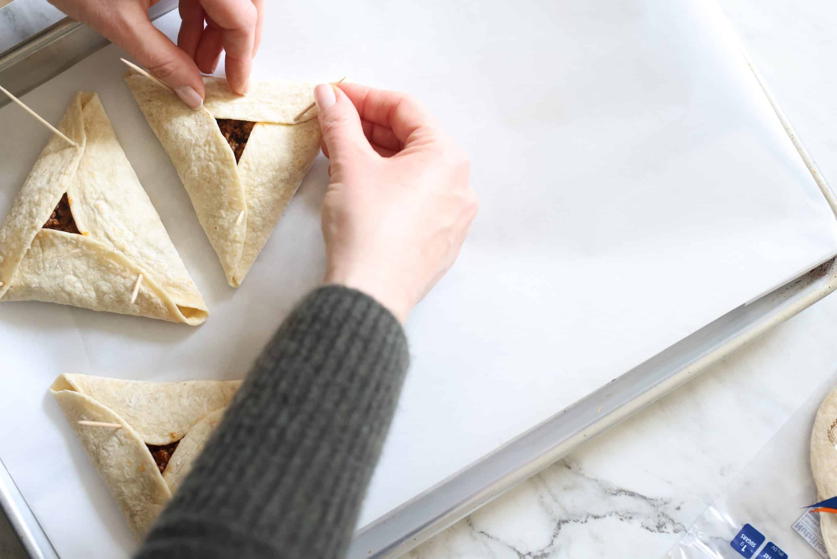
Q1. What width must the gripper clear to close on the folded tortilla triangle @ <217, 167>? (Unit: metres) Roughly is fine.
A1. 0.11 metres

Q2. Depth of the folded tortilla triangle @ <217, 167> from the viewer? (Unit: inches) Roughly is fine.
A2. 19 inches

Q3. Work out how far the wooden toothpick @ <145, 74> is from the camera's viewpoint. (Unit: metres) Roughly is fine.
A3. 0.47 metres

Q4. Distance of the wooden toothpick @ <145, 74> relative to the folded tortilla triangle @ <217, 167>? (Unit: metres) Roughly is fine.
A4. 0.07 metres

